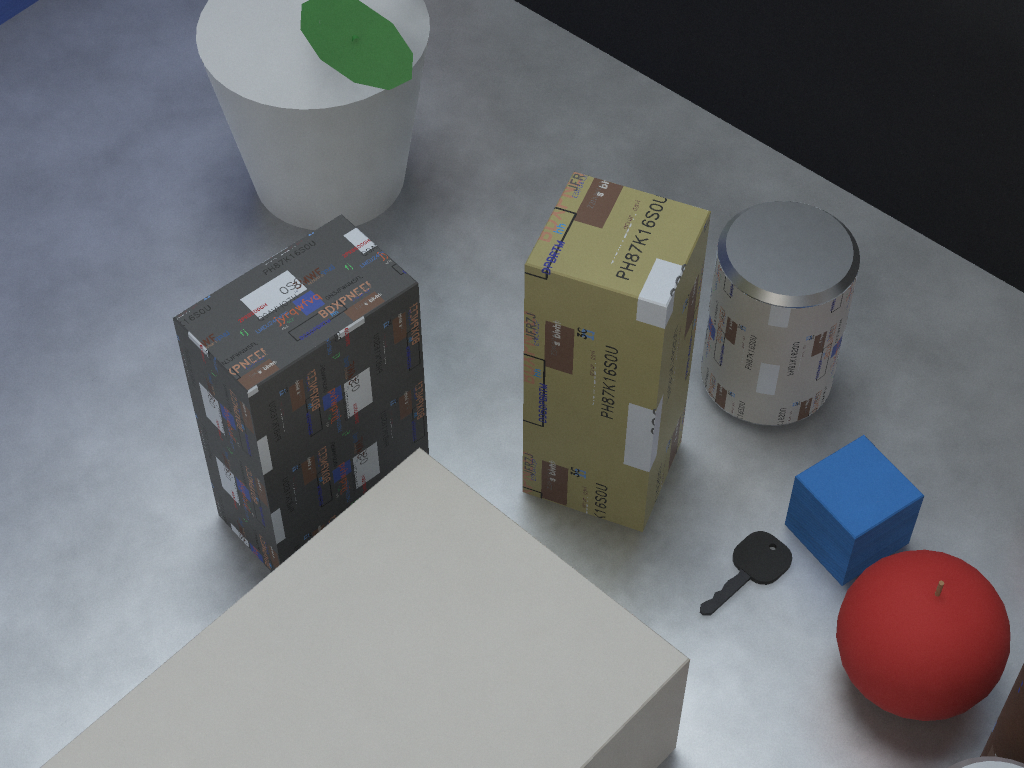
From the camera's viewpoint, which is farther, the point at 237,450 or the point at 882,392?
the point at 882,392

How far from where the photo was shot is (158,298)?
3.453ft

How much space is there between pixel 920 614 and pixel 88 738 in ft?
1.254

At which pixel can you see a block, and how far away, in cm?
(853,509), 90.7 cm

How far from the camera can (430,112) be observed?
1148 mm

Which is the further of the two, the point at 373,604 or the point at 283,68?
the point at 283,68

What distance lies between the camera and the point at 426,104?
3.780 ft

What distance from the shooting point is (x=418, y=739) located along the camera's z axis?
0.781m

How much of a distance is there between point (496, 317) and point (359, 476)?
17.0 cm

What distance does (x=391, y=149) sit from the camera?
41.12 inches

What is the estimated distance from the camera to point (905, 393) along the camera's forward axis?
3.314ft

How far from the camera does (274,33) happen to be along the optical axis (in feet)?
3.333

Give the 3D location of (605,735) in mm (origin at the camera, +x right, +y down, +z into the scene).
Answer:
(41, 153, 782)

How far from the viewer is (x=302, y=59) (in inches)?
39.48

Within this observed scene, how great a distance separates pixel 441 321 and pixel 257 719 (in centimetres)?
32.2

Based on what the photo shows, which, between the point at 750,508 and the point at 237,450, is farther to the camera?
the point at 750,508

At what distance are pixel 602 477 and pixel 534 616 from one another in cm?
12.9

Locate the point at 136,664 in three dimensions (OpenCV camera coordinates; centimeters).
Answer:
(-19.0, 14.2, 90.5)
